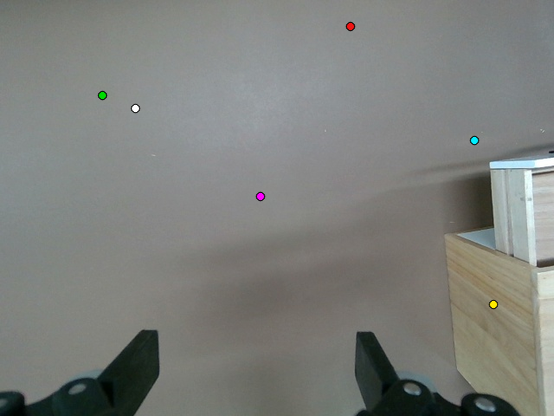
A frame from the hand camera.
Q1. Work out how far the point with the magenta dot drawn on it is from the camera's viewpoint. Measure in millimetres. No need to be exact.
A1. about 567 millimeters

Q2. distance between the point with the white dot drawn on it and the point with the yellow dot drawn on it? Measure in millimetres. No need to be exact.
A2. about 617 millimeters

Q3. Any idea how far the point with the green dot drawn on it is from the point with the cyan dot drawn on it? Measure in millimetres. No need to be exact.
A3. about 618 millimeters

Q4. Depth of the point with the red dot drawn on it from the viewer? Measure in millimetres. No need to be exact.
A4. about 527 millimeters

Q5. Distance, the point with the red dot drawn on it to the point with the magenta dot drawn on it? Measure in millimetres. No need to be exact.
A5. about 307 millimeters

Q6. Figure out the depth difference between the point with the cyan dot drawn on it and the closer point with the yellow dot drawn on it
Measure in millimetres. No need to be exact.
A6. about 91 millimeters

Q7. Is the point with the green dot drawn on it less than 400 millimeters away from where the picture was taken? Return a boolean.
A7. false

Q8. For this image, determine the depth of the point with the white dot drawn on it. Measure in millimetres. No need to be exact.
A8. about 540 millimeters

